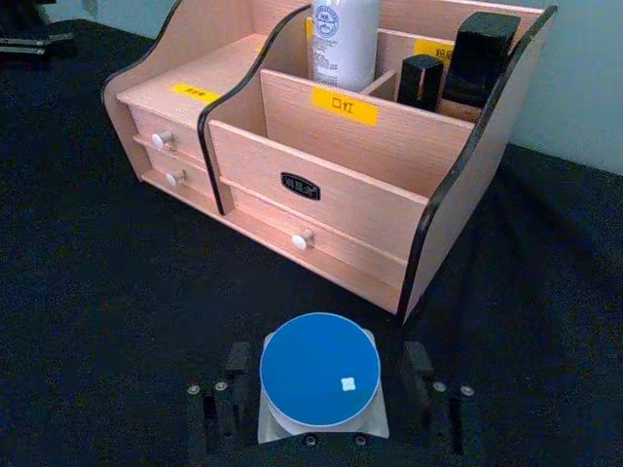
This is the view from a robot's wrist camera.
Prompt: what depth is the spot at (268, 452) at
Response: 101 mm

Prompt: Range to the spot at (362, 67)?
Response: 259 mm

Prompt: What's the distance between the spot at (311, 169) and the spot at (450, 442)?
Response: 155 mm

Prompt: distance camera the spot at (297, 68)
Response: 315 mm

Prompt: how far is it the spot at (337, 290) to the spot at (268, 452)
Response: 171 mm

Prompt: Depth reading at the spot at (311, 169)?
Response: 226 mm

Prompt: How far does the spot at (450, 442) lie from the point of view of this shot?
Response: 116 mm

Prompt: What distance separates the spot at (354, 138) from the camera?
Response: 265 mm

